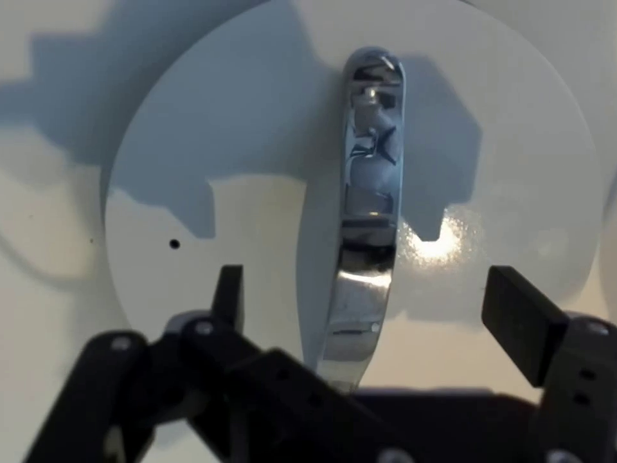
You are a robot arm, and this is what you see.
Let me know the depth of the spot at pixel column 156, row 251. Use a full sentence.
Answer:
The estimated depth of the spot at pixel column 156, row 251 from the camera is 19.7 cm.
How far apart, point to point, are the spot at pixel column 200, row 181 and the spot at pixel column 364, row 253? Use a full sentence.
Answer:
The spot at pixel column 200, row 181 and the spot at pixel column 364, row 253 are 7.1 cm apart.
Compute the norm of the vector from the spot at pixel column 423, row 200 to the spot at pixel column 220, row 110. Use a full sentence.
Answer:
The direct distance between the spot at pixel column 423, row 200 and the spot at pixel column 220, row 110 works out to 8.9 cm.
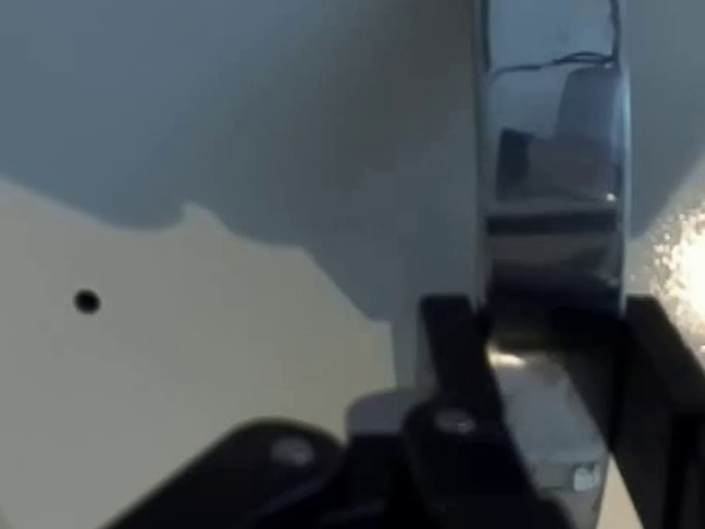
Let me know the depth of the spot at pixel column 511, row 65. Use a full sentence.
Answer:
The estimated depth of the spot at pixel column 511, row 65 from the camera is 16.3 cm.
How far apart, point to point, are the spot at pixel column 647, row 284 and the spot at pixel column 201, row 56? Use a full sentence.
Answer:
The spot at pixel column 647, row 284 and the spot at pixel column 201, row 56 are 8.6 cm apart.
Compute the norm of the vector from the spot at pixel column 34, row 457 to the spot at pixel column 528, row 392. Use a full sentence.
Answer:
The direct distance between the spot at pixel column 34, row 457 and the spot at pixel column 528, row 392 works out to 9.3 cm.
